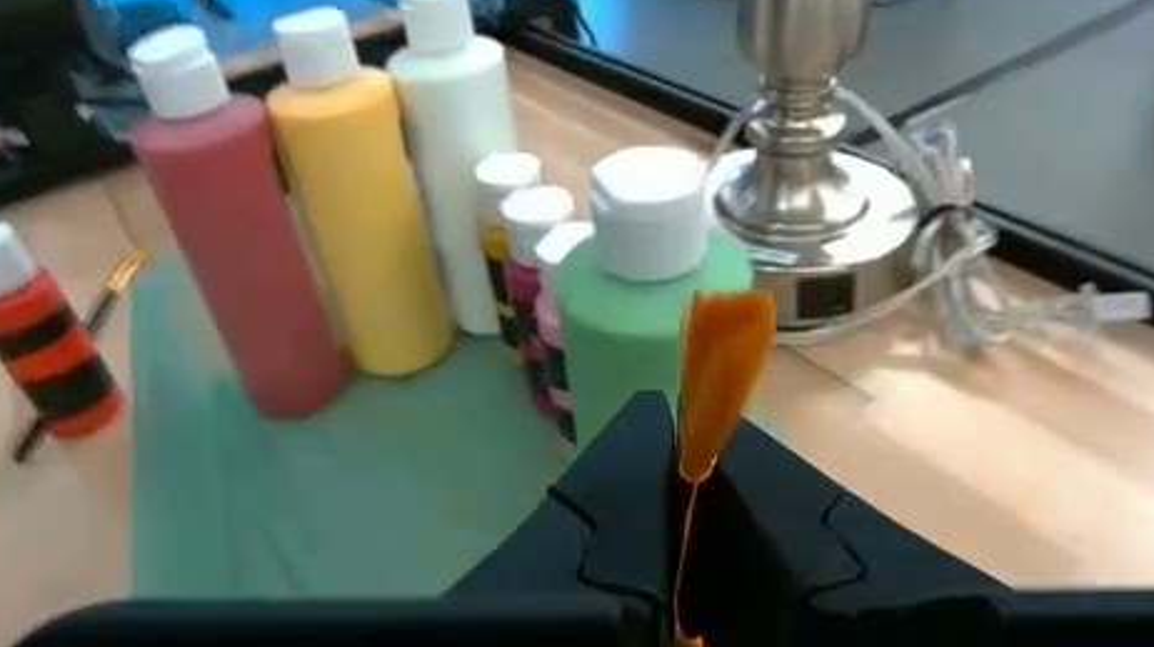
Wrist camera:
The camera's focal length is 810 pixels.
Question: Where the thin black paintbrush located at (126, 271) is the reference, is the yellow bottle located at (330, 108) right or left of it in the photo?
Answer: Right.

Question: With the gripper camera view in mind, would the yellow bottle be wider than 10 cm? (Y/N)
Answer: N.

Question: Which way, up or down in the image, would the yellow bottle have to slide to end up at the thin black paintbrush?
Answer: Down.

Question: Relative to the camera, is the yellow bottle closer or farther than the thin black paintbrush?
Answer: Closer.

